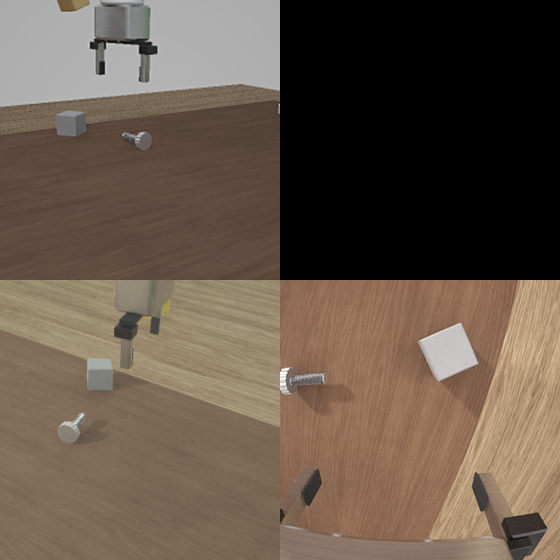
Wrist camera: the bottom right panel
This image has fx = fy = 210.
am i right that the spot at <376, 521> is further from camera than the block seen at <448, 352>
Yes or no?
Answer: Yes.
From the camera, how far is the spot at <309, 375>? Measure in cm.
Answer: 18.4
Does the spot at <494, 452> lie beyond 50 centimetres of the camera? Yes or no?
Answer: Yes.
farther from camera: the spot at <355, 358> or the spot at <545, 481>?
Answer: spot at <545, 481>
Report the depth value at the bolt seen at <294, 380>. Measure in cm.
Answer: 18.2
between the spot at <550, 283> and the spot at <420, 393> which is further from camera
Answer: spot at <550, 283>
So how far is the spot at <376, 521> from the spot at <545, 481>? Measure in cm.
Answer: 138.0
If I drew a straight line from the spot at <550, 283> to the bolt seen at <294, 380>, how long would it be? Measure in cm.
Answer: 125.6
